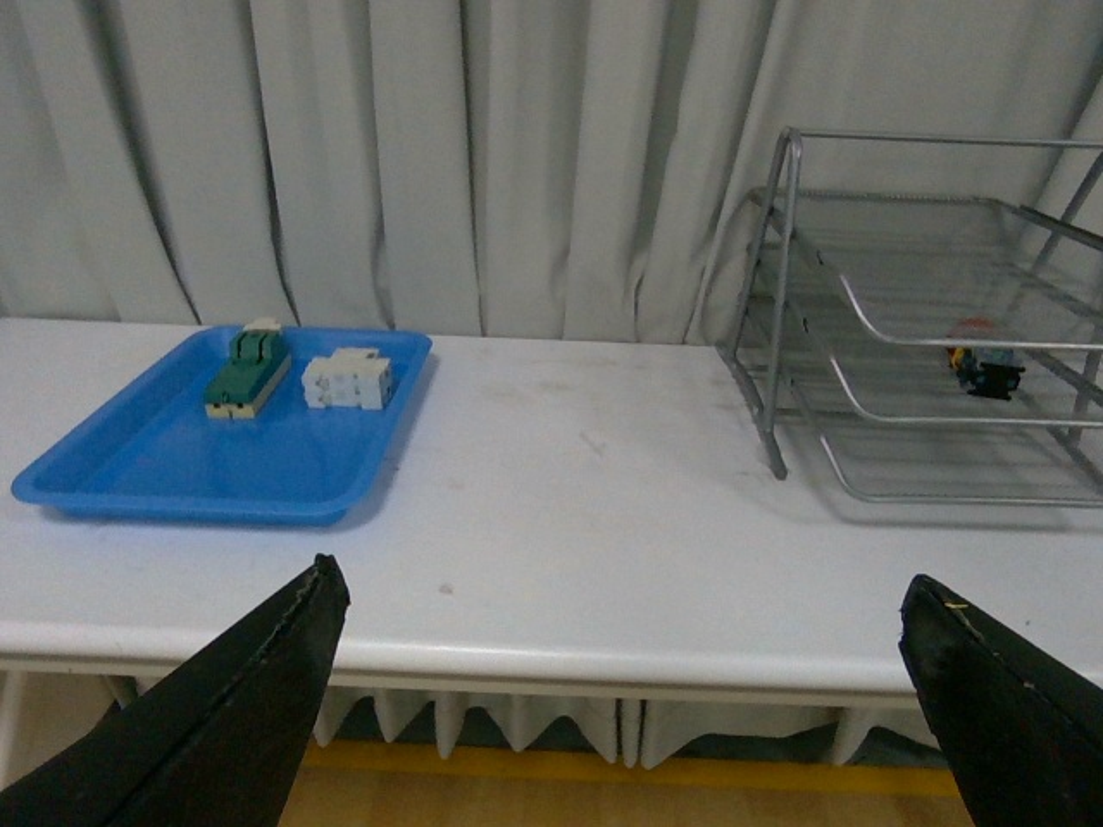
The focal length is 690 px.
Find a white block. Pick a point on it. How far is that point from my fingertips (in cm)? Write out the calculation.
Where the fingertips would meet: at (611, 568), depth ≈ 10.2 cm
White block: at (348, 381), depth ≈ 64.4 cm
Ahead = object depth - fingertip depth = 64.4 - 10.2 = 54.2 cm
Right of the fingertips ≈ -19.8 cm
Down from the fingertips ≈ -6.1 cm
Distance = √(ahead² + right² + down²) = √(54.2² + (-19.8)² + (-6.1)²) = 58.0 cm
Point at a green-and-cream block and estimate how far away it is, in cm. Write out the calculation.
Pixel: (247, 373)
Edges: (225, 363), (275, 390)
Span in pixels = √((275 - 225)² + (390 - 363)²) = 57 px
Physical span ≈ 5.2 cm
Distance = focal length × physical span / span in pixels = 690 × 5.2 / 57 = 62.9 cm
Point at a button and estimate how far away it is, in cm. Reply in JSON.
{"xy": [986, 366], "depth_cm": 67.1}
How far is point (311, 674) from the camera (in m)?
0.09
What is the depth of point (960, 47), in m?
0.63
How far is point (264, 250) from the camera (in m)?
0.75
